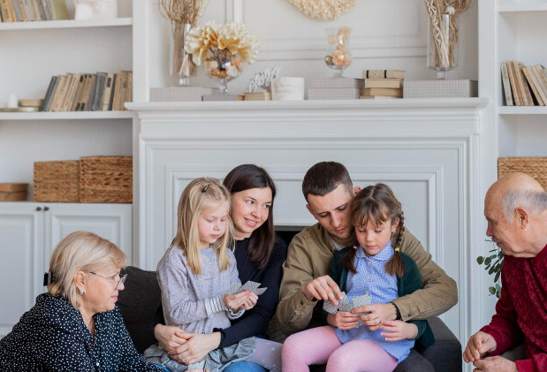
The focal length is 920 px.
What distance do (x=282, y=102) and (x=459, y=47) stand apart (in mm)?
941

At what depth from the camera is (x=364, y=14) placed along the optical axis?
15.1ft

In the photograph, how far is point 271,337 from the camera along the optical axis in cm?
314

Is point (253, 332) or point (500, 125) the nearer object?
point (253, 332)

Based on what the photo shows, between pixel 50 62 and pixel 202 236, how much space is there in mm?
2766

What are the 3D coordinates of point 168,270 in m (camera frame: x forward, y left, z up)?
(2.89, 0.33, -0.26)

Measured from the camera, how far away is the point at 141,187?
4.62 meters

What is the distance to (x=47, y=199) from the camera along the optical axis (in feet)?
16.4

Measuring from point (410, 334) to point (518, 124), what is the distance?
6.88ft

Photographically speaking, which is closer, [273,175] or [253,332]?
[253,332]

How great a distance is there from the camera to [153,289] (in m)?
3.34

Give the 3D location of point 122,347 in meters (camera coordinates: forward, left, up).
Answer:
(2.65, 0.43, -0.46)

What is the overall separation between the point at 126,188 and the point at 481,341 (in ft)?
8.41

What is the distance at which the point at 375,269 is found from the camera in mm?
2948

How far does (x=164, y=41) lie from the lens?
15.9 feet

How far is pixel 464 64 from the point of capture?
4502 millimetres

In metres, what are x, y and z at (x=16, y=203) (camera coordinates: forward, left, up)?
(5.02, 1.39, -0.09)

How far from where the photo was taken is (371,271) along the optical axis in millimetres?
2946

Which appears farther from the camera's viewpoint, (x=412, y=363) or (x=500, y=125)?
(x=500, y=125)

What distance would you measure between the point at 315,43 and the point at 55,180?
158cm

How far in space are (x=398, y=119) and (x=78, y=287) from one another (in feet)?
6.96
